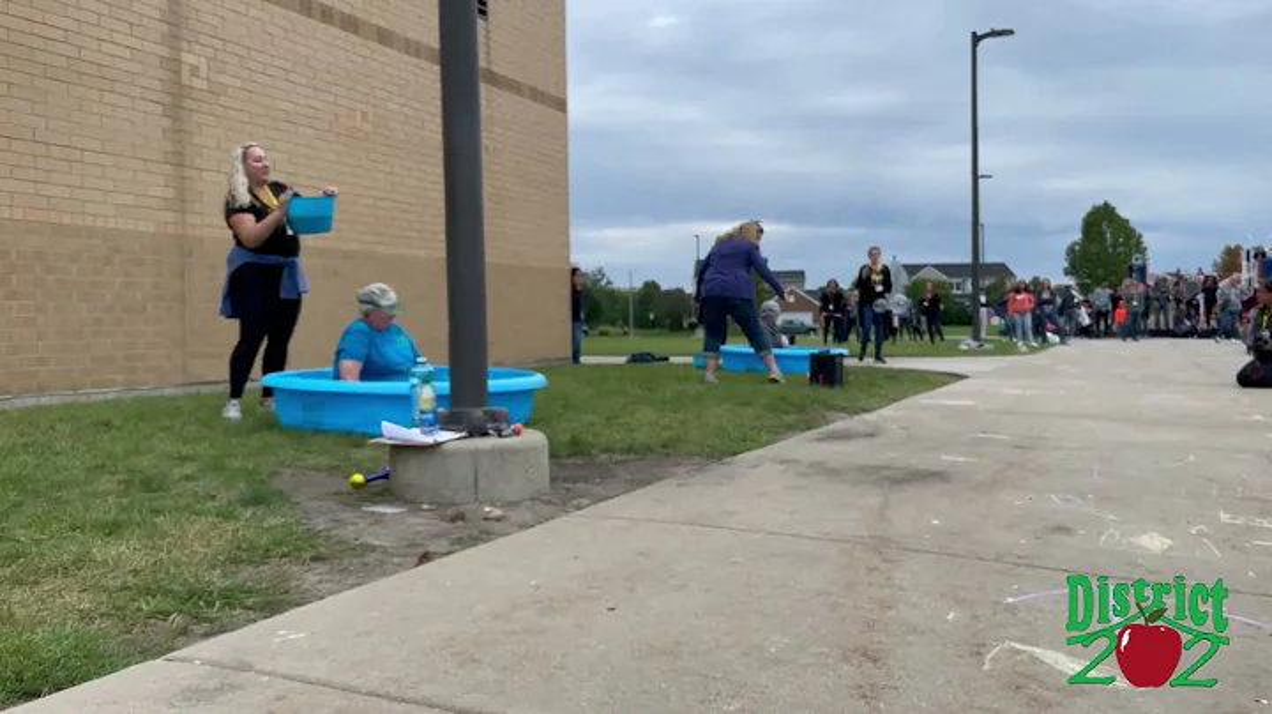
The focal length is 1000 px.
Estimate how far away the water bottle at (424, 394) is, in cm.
498.4
